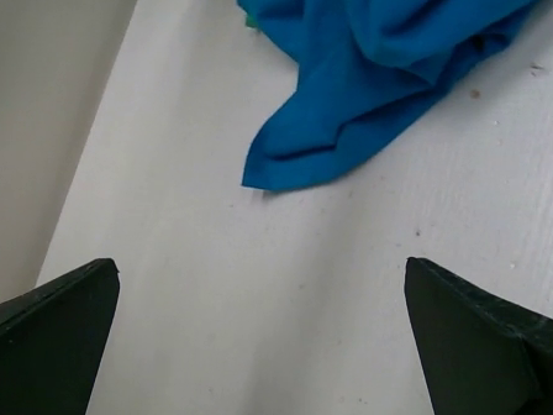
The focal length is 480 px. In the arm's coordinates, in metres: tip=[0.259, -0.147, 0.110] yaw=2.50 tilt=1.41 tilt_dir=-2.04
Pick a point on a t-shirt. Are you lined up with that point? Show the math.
T-shirt: at (396, 25)
Where the gripper would land, going straight down: (423, 320)
Error right in the image ≈ 0.034 m (measured in the arm's xy plane; from this camera angle, the point appears left of the landing spot)
Error up in the image ≈ 0.113 m
Image right, in the arm's axes = (cos(yaw), sin(yaw)) = (cos(2.50), sin(2.50)) = (-0.801, 0.598)
Image up, in the arm's axes = (-sin(yaw), cos(yaw)) = (-0.598, -0.801)
Move = error right * image right + error up * image up = 0.034 * (-0.801, 0.598) + 0.113 * (-0.598, -0.801) = (-0.095, -0.070) m
New position = tip + move = (0.259, -0.147) + (-0.095, -0.070) = (0.164, -0.217) m
Distance to move = sqrt((-0.095)^2 + (-0.070)^2) = 0.118 m
Lined up (within 0.02 m)? 0.118 >= 0.02, so no
